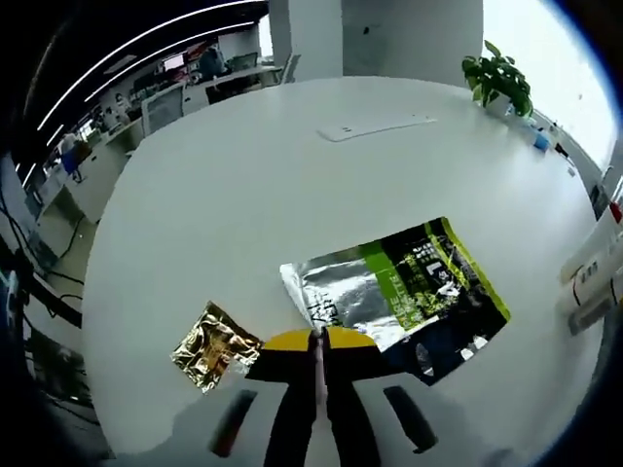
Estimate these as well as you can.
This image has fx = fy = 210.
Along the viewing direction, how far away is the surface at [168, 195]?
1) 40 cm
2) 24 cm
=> 2
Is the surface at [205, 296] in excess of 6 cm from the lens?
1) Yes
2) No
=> 1
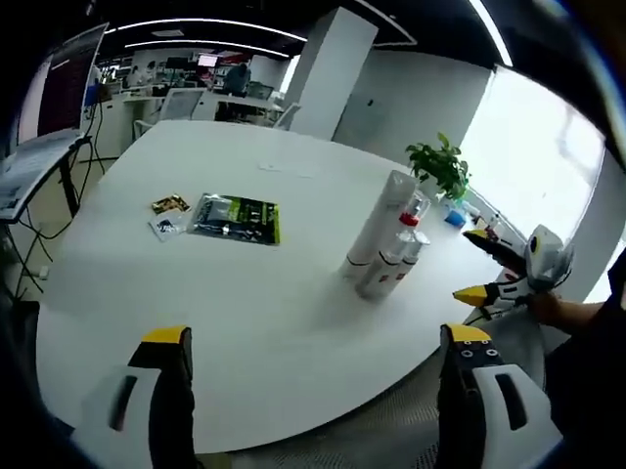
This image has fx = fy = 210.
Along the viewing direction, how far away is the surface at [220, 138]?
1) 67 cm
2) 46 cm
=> 1
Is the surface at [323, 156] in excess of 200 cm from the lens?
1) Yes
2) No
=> 2
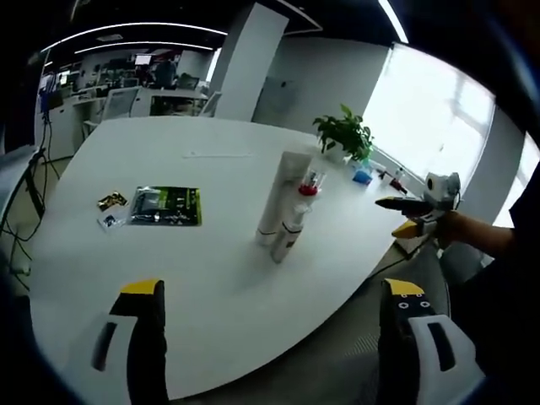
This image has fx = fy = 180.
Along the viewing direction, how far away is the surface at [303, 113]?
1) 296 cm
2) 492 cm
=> 1
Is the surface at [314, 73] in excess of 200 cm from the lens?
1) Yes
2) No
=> 1
